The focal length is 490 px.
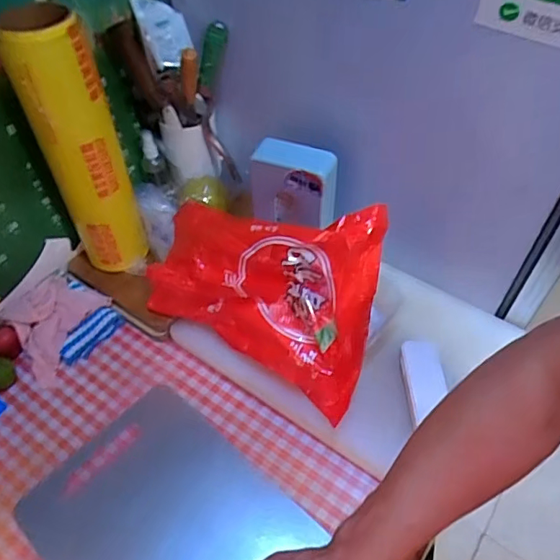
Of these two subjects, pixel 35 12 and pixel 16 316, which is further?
pixel 16 316

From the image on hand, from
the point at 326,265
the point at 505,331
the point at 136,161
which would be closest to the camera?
the point at 326,265

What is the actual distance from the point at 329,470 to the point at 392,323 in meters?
0.217

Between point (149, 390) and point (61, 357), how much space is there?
14.4 cm

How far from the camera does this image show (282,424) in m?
0.646

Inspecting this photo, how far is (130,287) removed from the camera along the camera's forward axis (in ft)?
2.508

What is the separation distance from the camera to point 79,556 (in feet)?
1.787

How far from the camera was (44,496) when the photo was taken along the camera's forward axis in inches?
23.35

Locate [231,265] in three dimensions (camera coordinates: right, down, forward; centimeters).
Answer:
(-6.3, -1.9, 64.0)

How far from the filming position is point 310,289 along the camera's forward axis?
23.58 inches

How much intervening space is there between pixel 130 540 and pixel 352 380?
1.040ft

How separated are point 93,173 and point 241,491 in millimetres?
454

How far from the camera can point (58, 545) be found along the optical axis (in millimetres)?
553

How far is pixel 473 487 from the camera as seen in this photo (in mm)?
383

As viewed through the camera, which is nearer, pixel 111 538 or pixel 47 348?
pixel 111 538

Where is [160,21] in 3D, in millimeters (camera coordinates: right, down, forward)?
(-175, -378, 724)

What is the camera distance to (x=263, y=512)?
22.73 inches

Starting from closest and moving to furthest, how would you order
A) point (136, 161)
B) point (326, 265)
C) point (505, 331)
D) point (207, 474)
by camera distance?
point (326, 265)
point (207, 474)
point (505, 331)
point (136, 161)

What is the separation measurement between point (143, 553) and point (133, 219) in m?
0.457

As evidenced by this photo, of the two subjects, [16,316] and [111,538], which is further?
[16,316]

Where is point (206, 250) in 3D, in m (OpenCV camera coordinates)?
(-0.097, -0.039, 0.651)

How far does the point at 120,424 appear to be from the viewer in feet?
2.148

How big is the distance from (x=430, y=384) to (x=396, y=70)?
47.4 cm
